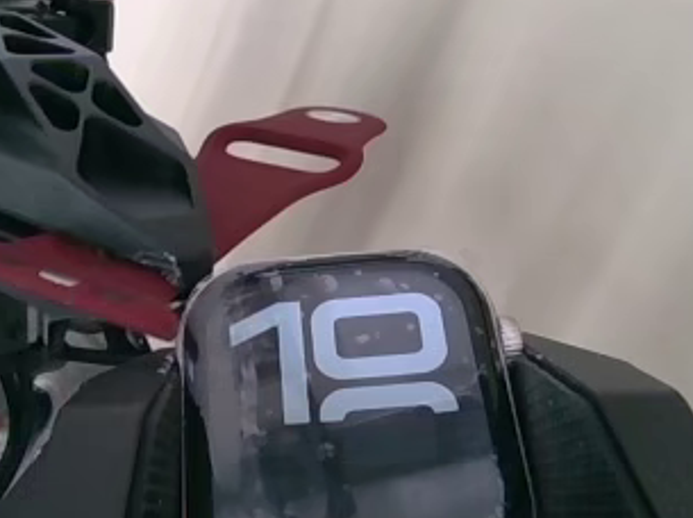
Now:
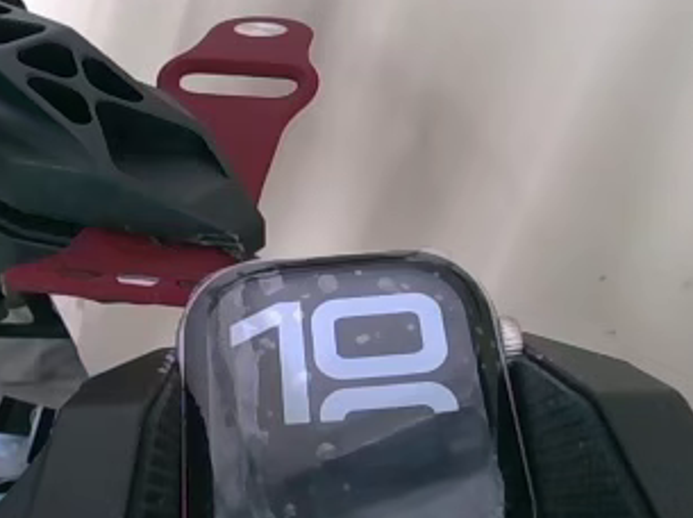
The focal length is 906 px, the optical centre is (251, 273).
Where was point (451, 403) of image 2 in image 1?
moved
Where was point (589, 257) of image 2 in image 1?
out of view
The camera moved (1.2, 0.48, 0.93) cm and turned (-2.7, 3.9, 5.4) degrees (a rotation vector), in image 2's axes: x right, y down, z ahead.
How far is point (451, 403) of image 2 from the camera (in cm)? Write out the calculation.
Same point in image 1: it moved, so can't triangulate
Estimated depth ≈ 8.8 cm
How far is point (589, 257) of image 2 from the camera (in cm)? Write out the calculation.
Same point in image 1: out of view, so can't triangulate
Estimated depth ≈ 15.3 cm
